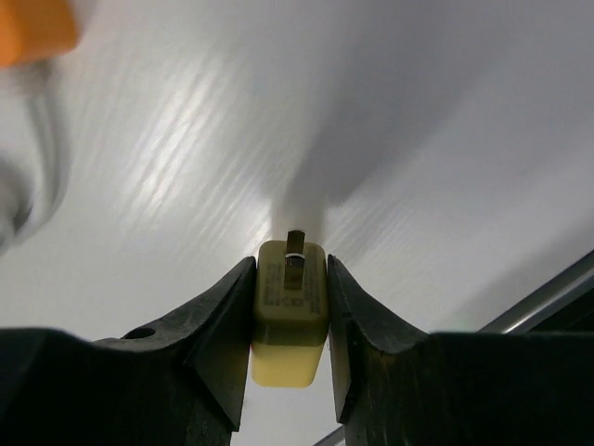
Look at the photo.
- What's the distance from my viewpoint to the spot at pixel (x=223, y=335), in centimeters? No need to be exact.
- I'd estimate 9 cm.
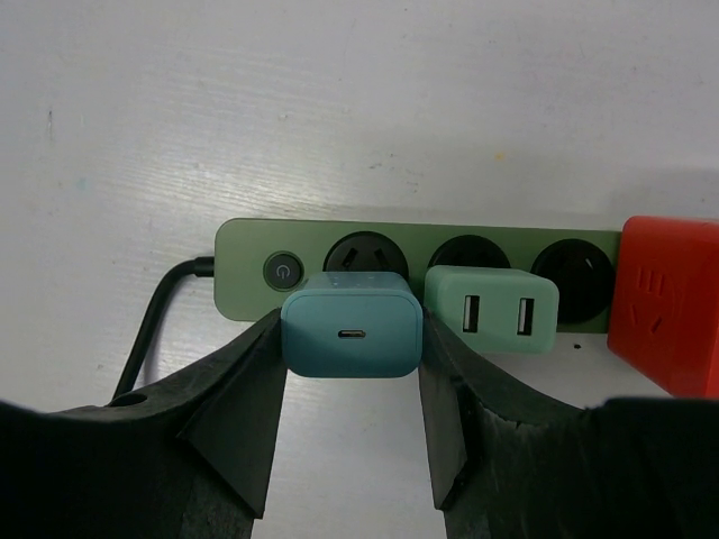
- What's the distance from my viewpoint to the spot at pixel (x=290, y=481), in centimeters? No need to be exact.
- I'd estimate 22 cm.
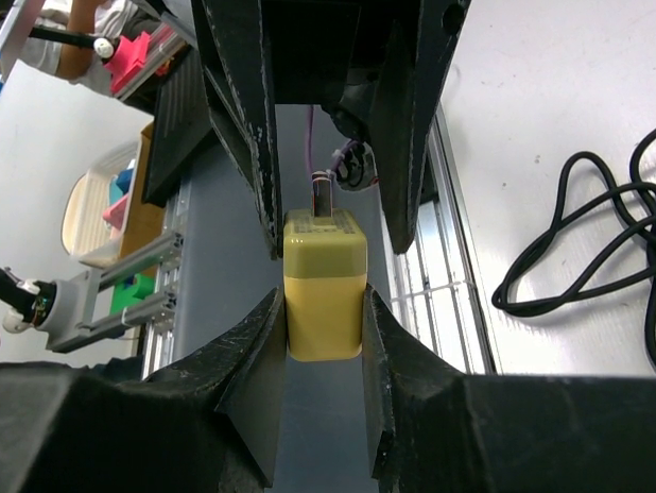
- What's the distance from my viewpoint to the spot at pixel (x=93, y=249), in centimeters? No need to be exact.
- I'd estimate 121 cm.
